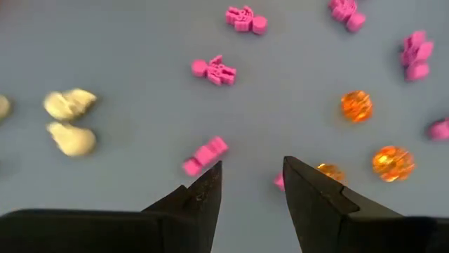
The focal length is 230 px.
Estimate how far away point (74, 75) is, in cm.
18.7
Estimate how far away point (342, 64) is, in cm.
18.4
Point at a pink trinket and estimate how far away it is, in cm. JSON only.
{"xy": [204, 154], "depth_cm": 15.5}
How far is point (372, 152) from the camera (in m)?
0.167
